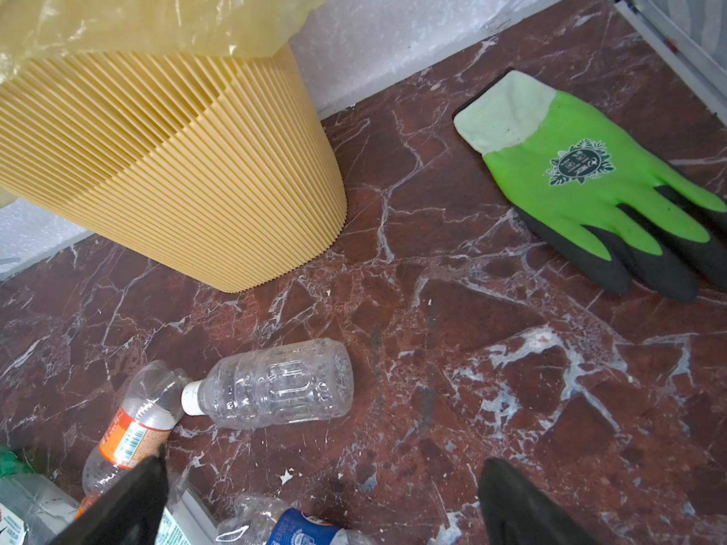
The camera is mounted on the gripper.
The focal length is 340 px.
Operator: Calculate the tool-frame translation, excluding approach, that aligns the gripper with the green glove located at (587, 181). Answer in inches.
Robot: The gripper should go 8.6 inches to the right and 1.3 inches up.
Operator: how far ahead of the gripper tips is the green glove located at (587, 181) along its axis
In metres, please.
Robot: Something like 0.208 metres.
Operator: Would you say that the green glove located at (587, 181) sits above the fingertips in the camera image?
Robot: Yes.
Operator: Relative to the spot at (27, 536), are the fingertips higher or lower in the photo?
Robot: In the photo, the fingertips appear higher than the spot at (27, 536).
